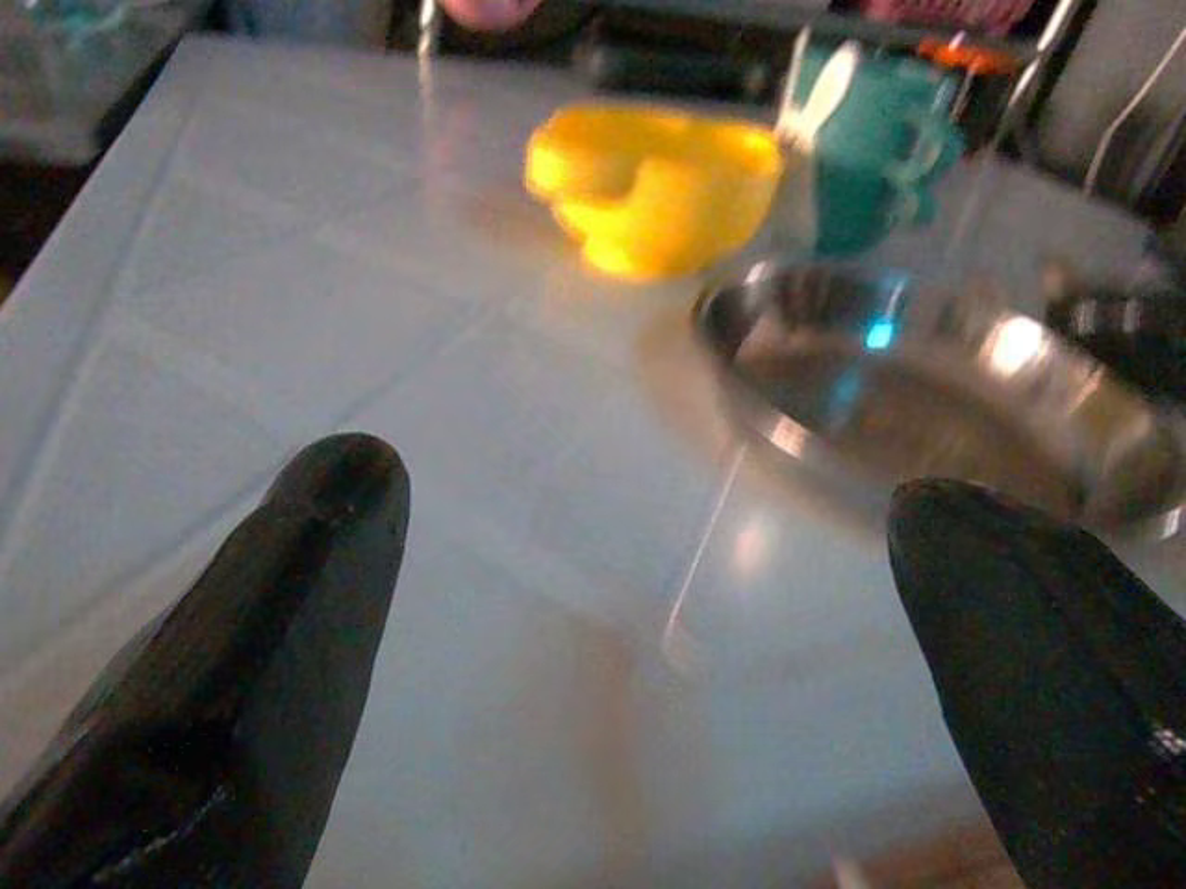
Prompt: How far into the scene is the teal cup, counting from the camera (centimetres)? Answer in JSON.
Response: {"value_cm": 35.3}

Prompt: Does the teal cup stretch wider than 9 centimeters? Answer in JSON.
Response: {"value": false}

